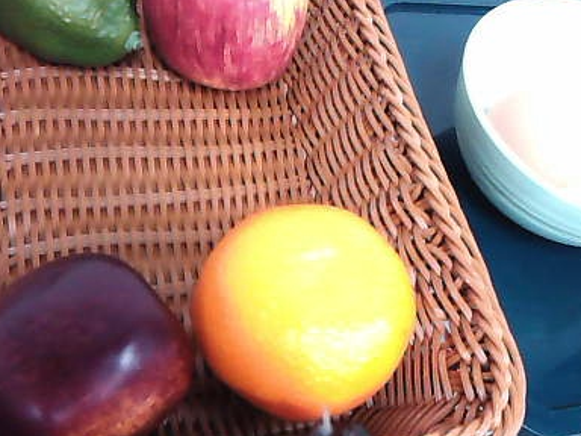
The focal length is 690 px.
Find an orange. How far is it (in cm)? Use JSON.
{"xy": [303, 303], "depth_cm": 21.7}
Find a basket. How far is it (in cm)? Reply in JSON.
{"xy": [3, 162], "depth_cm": 27.8}
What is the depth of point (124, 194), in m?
0.288
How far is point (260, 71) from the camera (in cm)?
30.3
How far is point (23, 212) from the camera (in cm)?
27.1
